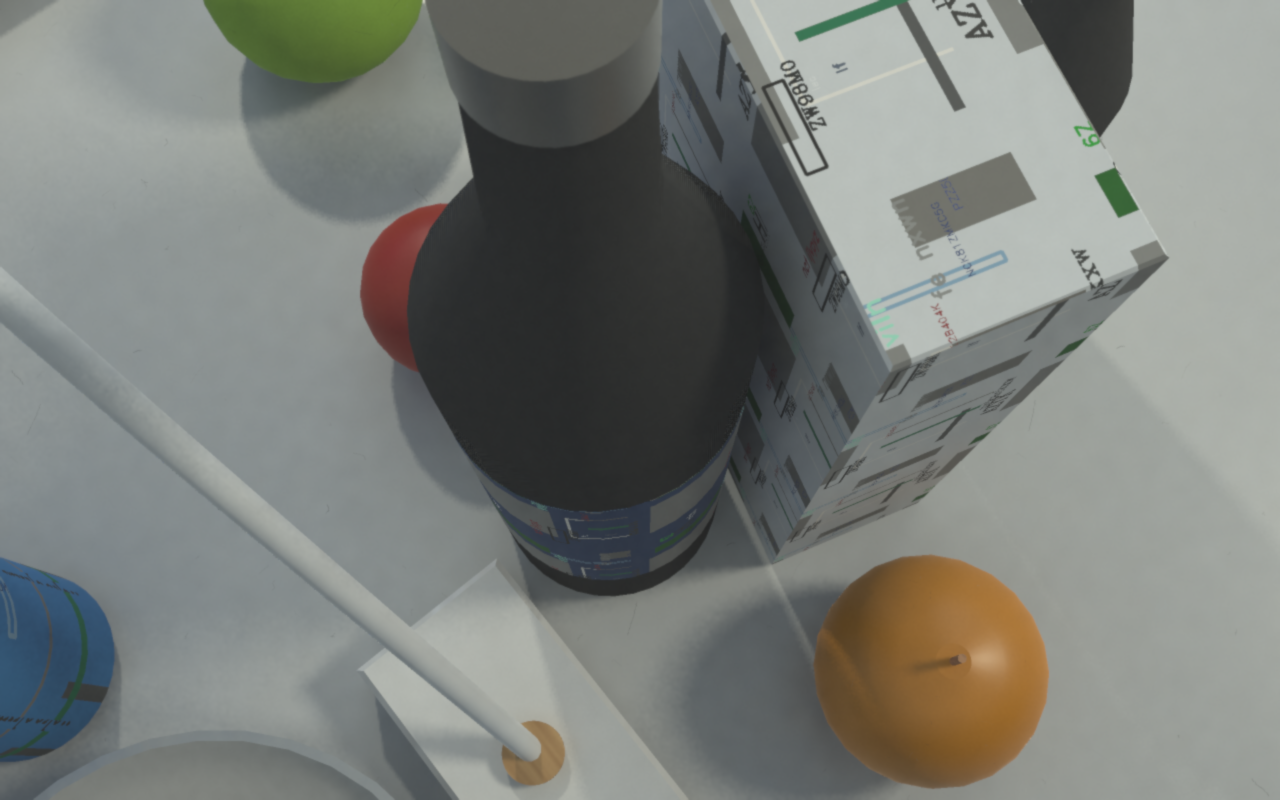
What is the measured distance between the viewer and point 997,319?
22.6cm

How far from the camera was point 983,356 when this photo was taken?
0.803 ft

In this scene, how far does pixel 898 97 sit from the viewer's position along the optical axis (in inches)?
9.38

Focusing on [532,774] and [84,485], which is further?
[84,485]

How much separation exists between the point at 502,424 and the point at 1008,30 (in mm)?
124

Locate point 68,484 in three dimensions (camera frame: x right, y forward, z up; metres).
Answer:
(-0.203, 0.447, -0.030)

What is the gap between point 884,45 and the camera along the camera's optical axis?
0.792 feet

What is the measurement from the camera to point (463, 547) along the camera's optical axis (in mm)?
439

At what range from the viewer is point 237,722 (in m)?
0.423

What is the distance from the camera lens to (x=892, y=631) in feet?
1.212

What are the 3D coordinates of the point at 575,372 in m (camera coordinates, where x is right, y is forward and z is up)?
(-0.012, 0.231, 0.005)

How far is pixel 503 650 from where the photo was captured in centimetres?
40.5

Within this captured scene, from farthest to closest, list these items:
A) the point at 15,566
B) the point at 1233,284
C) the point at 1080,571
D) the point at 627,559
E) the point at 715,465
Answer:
the point at 1233,284 > the point at 1080,571 > the point at 15,566 > the point at 627,559 > the point at 715,465

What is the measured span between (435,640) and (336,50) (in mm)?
210

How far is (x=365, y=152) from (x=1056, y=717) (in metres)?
0.324

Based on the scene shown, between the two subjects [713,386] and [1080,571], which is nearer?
[713,386]
